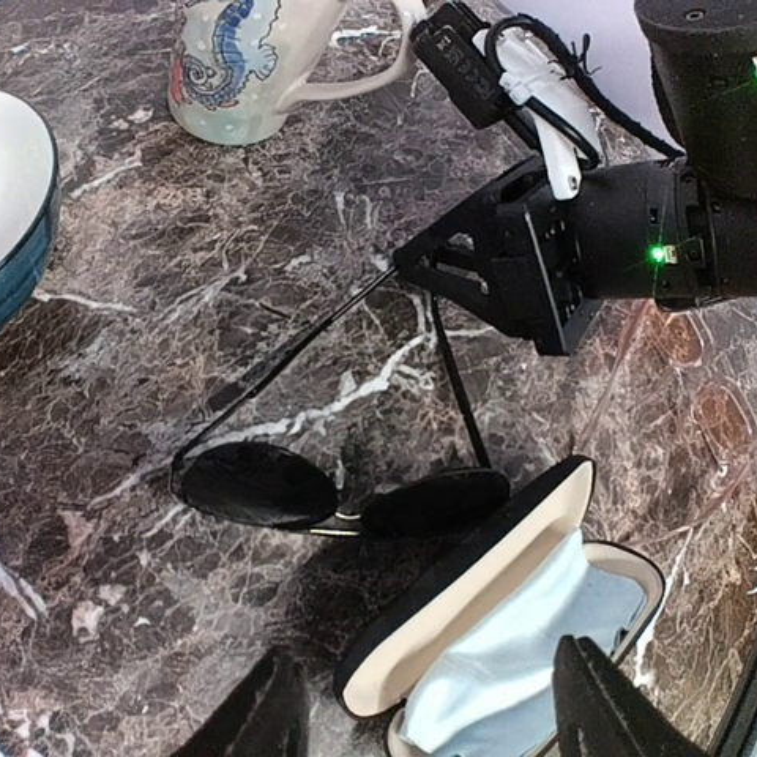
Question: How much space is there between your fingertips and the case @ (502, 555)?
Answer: 131 mm

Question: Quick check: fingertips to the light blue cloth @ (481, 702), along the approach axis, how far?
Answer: 63 mm

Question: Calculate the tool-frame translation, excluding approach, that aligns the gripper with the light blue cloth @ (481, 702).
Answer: right 22 mm, down 114 mm

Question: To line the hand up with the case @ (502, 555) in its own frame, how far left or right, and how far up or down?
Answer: right 31 mm, down 69 mm

